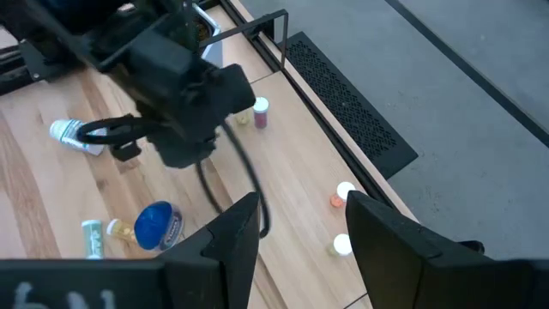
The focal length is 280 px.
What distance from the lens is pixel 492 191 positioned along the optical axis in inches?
54.75

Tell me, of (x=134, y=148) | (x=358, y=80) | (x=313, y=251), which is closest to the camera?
(x=134, y=148)

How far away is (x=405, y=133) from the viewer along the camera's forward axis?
1516mm

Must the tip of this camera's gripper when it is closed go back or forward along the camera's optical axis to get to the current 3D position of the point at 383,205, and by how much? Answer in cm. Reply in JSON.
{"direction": "back", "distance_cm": 1.8}

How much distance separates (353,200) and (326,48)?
1.816 metres

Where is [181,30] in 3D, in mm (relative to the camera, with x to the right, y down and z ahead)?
(-80, -105, 231)

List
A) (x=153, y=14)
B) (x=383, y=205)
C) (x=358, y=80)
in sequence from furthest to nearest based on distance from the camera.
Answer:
(x=358, y=80)
(x=153, y=14)
(x=383, y=205)

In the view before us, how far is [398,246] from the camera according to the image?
68mm

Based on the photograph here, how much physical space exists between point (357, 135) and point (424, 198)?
0.758 m

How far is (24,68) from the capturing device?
56.8 cm

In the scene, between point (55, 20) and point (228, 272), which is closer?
point (228, 272)

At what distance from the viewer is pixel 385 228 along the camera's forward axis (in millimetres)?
74

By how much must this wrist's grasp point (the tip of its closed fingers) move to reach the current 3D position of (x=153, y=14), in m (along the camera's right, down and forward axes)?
(-0.106, -0.129, 0.105)

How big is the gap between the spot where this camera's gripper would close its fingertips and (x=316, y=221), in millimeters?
340

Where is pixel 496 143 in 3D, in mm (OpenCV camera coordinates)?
(1203, -68, 1501)

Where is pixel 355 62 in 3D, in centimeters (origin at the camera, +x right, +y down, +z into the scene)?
(49.0, -58.1, 170.9)

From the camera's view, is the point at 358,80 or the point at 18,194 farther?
the point at 358,80

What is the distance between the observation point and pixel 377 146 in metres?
0.842

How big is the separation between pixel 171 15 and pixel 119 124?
0.528ft

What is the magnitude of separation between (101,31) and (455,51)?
6.876ft

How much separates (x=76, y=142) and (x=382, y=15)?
78.64 inches

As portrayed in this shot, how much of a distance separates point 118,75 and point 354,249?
22.3 centimetres

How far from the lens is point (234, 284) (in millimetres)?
69

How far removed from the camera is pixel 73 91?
569 mm

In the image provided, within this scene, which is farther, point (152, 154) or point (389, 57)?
point (389, 57)

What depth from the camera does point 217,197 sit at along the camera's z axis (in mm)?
490

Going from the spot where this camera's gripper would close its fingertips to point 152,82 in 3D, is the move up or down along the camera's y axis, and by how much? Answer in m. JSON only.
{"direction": "up", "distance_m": 0.074}
